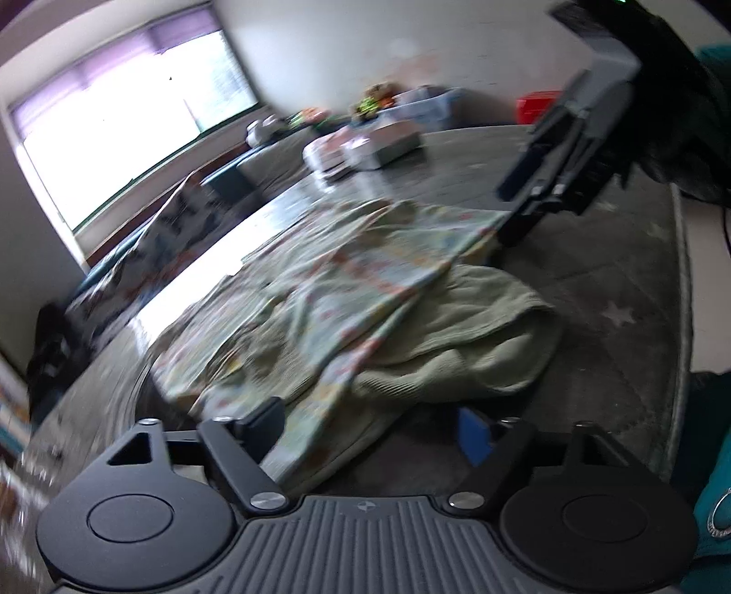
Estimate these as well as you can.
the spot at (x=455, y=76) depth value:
154.5cm
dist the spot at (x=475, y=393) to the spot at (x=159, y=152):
309.9cm
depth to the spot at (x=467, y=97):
160.4cm
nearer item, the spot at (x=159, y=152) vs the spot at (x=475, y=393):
the spot at (x=475, y=393)
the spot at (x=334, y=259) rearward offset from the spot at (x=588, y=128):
15.9cm
